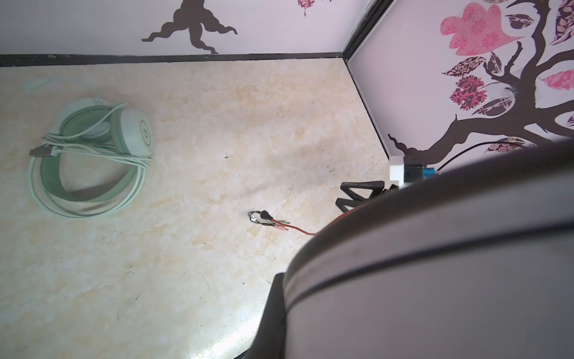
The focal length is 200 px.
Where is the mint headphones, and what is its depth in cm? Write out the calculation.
Location: (96, 129)
Endpoints: (74, 217), (104, 100)
Size in the image = √((104 − 74)² + (217 − 100)²) = 121 px
Real size ≈ 22.3 cm
Depth = focal length × real size / size in the image = 200 × 22.3 / 121 = 36.9 cm
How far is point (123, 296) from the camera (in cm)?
38.8
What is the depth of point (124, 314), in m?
0.381
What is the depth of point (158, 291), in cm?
40.8
